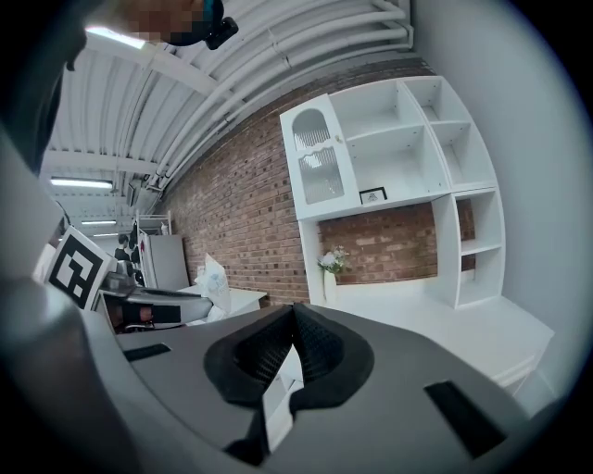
So how far away from us is point (225,127) in this picture (mm)? Leave out the unit. 1277
Estimate the real-world distance between point (302,199) and point (238,159). Use mm. Leave out the unit. 1025
how far away is point (213,189) from the camera in this shot
Use mm. Leave out the unit. 1433
